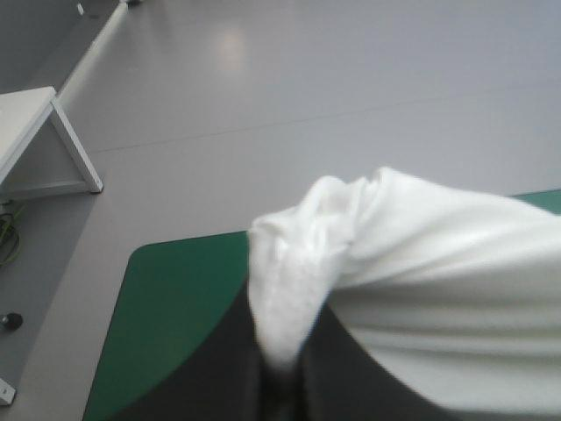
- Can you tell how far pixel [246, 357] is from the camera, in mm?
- Maybe 76mm.
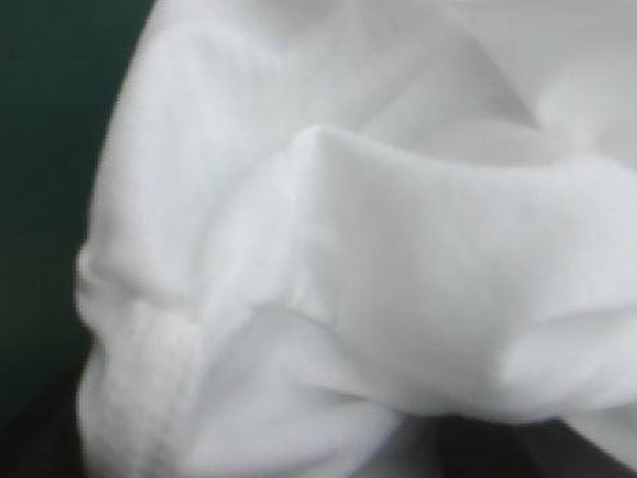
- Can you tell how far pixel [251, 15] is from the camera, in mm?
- Maybe 111mm.
